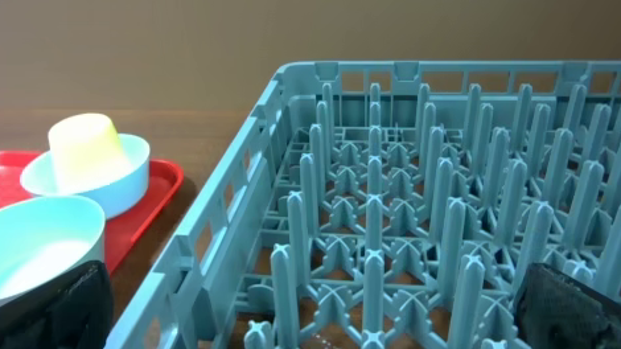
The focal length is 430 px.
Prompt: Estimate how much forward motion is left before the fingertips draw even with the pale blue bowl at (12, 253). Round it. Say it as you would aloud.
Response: Twenty centimetres

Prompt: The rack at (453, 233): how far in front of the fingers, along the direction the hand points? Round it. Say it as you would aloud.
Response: Fifteen centimetres

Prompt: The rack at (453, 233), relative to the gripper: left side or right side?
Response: Right

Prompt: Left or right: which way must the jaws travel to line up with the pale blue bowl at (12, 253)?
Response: Left

